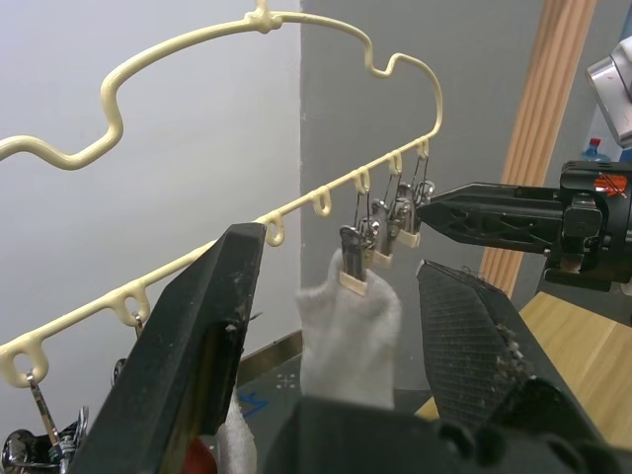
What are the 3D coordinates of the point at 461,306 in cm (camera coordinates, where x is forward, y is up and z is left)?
(8.2, -1.5, -3.1)

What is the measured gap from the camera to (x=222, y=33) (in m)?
0.170

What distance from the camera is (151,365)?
0.058 metres

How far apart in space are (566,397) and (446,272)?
40 millimetres

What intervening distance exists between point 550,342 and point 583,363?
4.1 centimetres

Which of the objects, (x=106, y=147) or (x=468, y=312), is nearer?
(x=468, y=312)

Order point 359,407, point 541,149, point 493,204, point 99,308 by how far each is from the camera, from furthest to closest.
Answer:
point 541,149 → point 493,204 → point 99,308 → point 359,407

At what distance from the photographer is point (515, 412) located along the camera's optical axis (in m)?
0.063

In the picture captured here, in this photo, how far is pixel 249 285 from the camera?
0.075 metres

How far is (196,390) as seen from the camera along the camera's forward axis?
6.1cm

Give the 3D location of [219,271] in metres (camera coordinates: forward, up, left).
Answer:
(0.075, -0.007, 0.019)

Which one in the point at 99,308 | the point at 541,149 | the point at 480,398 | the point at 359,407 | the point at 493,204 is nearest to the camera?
the point at 359,407

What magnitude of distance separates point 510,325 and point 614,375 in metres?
0.433

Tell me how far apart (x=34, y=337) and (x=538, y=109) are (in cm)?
44.9

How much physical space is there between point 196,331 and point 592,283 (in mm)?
197

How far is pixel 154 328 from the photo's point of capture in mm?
65

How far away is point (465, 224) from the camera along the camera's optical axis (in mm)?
206

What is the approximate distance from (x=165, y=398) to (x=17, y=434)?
11.9cm

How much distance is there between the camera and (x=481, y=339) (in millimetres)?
73

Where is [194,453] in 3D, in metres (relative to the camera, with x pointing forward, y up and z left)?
(0.062, -0.035, 0.020)

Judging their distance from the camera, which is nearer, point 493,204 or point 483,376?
point 483,376

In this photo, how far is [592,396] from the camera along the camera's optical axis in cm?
37.7
